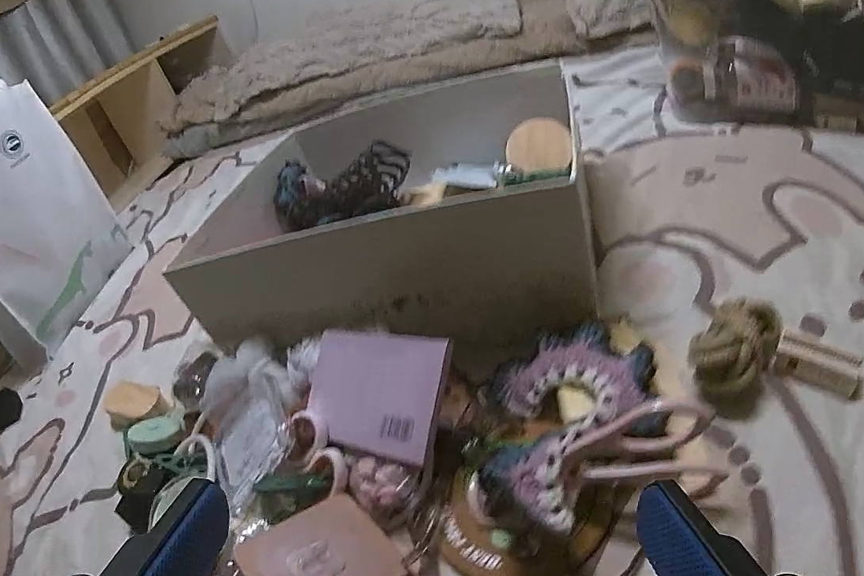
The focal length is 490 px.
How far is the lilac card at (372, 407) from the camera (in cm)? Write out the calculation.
Real size ≈ 6.9 cm
Endpoints: (363, 454), (387, 333)
Size in the image = sqrt((387 - 363)^2 + (454 - 333)^2) = 123 px
Depth = focal length * real size / size in the image = 490 * 6.9 / 123 = 27.5 cm
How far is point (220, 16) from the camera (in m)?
1.132
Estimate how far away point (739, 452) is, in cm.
21.5
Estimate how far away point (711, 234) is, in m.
0.335
